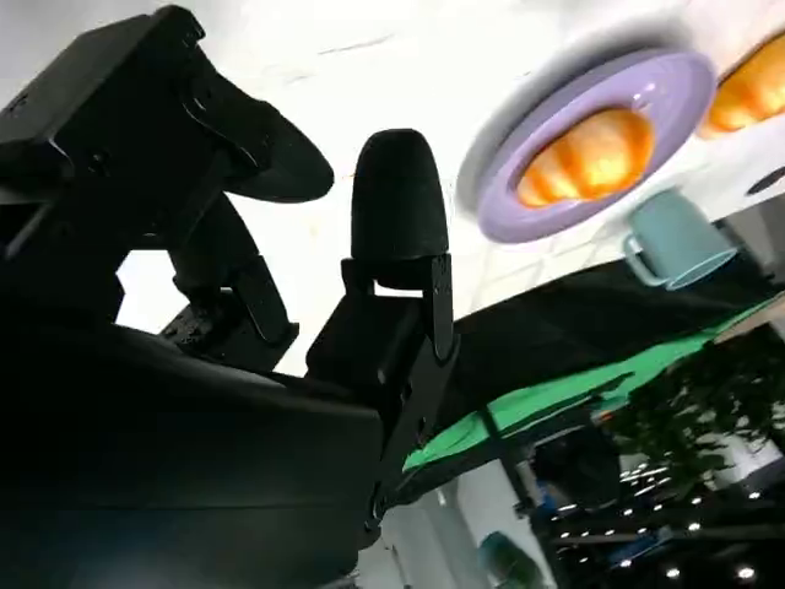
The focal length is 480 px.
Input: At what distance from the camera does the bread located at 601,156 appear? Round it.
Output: The distance from the camera to the bread located at 601,156 is 34 centimetres.
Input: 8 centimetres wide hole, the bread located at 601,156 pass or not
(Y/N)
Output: Y
